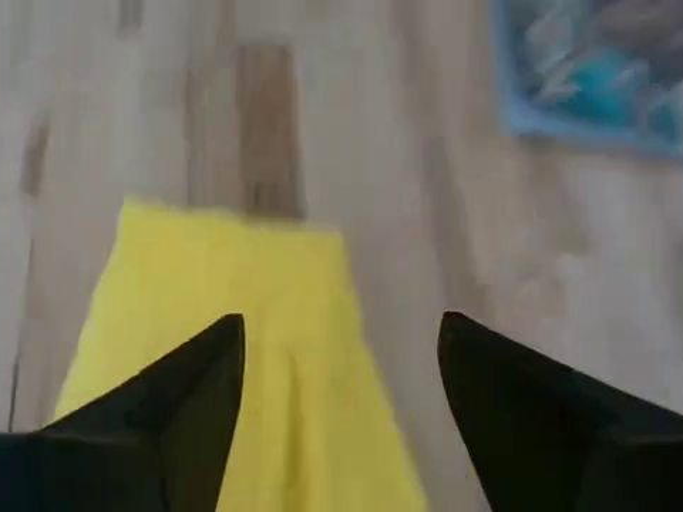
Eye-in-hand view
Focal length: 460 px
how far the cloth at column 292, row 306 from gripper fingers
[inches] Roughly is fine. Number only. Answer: 4
